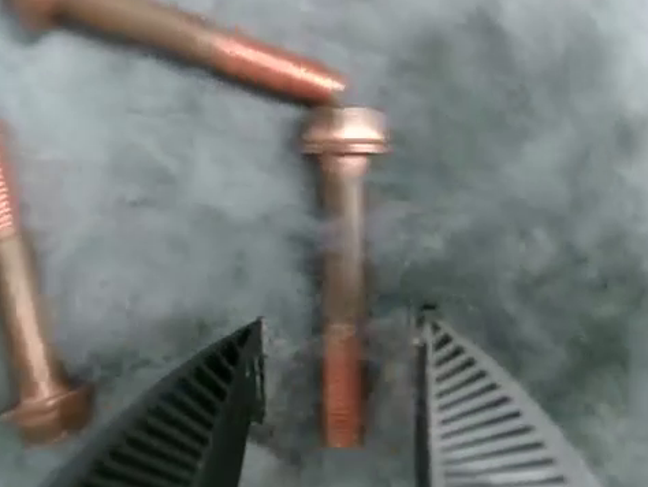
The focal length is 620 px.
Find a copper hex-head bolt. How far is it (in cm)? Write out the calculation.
Location: (342, 134)
Edges: (345, 108), (345, 446)
Size in pixels = 446 - 108 = 338 px
Real size: about 7.3 cm
Distance = focal length * real size / size in pixels = 620 * 7.3 / 338 = 13.4 cm
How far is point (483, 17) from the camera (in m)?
0.132
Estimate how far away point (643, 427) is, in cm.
13.7
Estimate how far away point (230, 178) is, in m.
0.139
